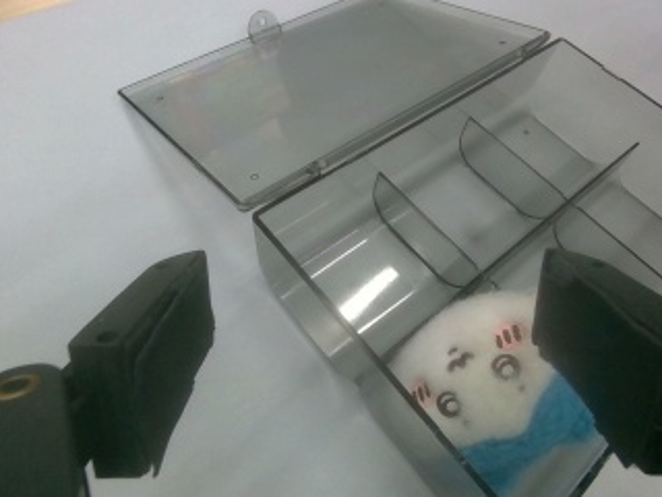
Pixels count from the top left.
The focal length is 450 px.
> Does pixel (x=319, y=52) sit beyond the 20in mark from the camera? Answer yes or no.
no
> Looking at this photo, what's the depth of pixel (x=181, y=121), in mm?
around 226mm
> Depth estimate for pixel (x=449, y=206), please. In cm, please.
around 21.6cm
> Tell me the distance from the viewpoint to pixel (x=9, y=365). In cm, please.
around 16.0cm
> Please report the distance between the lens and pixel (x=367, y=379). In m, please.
around 0.146m
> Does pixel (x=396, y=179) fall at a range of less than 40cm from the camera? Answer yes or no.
yes
